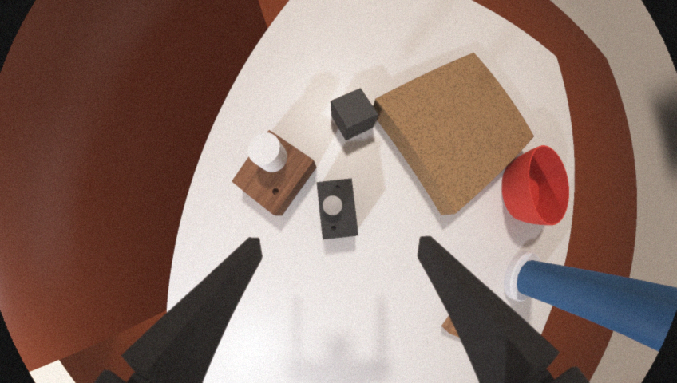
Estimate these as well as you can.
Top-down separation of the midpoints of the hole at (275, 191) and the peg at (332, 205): 7.0cm
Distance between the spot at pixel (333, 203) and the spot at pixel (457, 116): 21.2cm
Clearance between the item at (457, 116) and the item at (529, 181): 0.6cm
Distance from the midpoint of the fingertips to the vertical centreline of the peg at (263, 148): 12.1cm
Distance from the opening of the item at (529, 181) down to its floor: 7.0cm
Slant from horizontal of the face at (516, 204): 83 deg
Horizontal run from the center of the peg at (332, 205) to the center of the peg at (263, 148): 9.4cm
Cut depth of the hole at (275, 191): 0.8cm
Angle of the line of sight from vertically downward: 7 deg
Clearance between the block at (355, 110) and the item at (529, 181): 22.8cm
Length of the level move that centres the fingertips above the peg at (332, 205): 3.3cm
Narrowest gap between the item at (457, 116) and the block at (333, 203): 8.6cm
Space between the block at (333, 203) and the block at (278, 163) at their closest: 1.9cm
